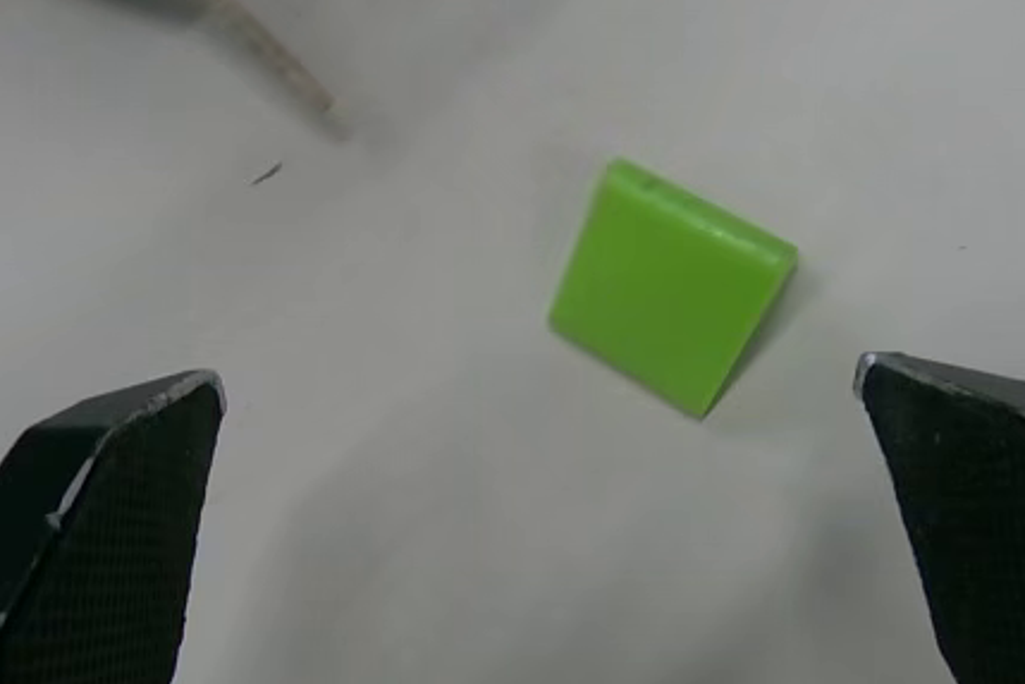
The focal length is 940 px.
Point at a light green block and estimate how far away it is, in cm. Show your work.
Location: (670, 285)
Edge pixels: (577, 244), (751, 335)
Apparent size = sqrt((751 - 577)^2 + (335 - 244)^2) = 196 px
Actual size: about 2.7 cm
Distance = focal length * actual size / apparent size = 940 * 2.7 / 196 = 12.9 cm
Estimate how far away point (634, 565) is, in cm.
12.9
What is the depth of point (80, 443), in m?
0.072
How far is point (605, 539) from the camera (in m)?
0.131
